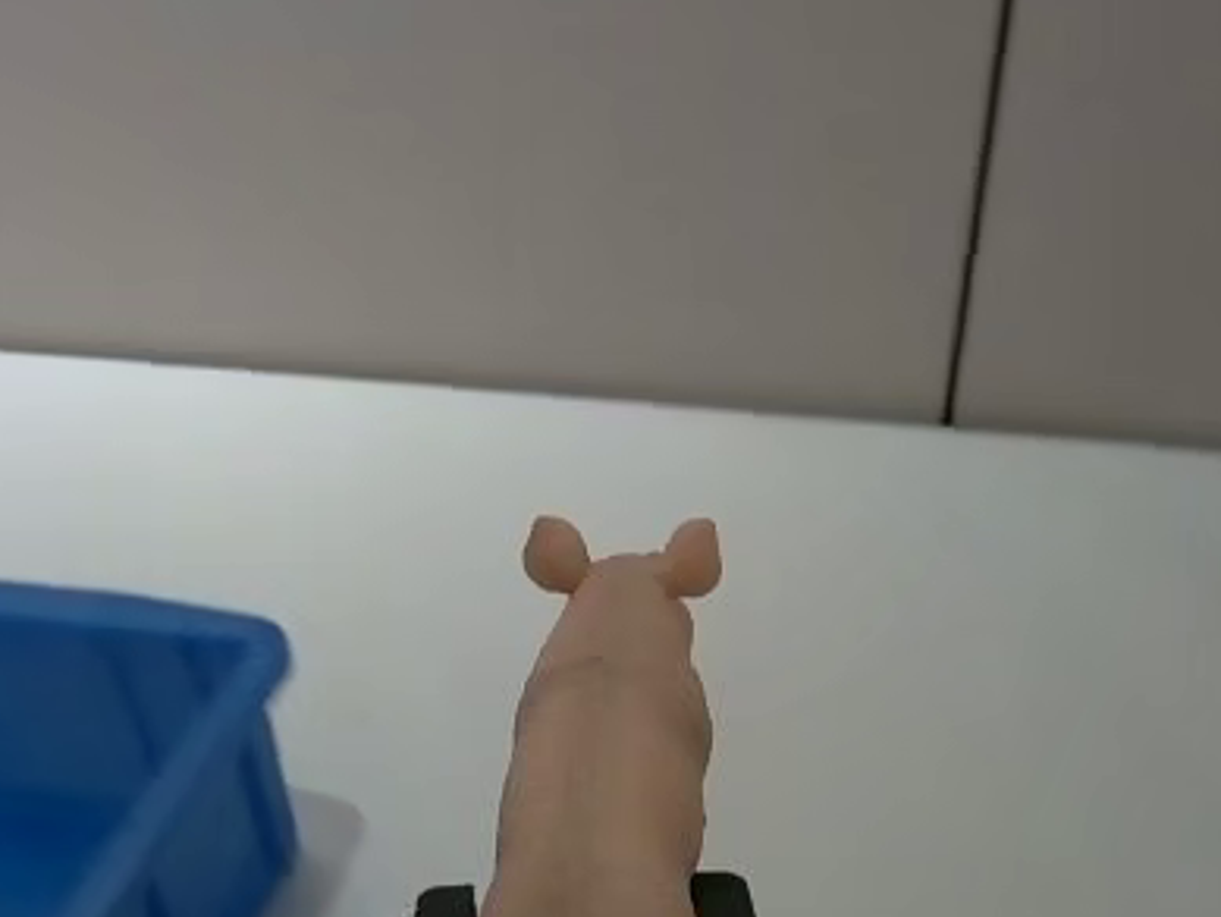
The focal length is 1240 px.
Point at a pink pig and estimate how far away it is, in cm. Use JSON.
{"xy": [610, 745], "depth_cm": 17.0}
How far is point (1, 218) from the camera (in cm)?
58.4
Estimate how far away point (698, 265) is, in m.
0.509
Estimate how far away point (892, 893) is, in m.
0.327
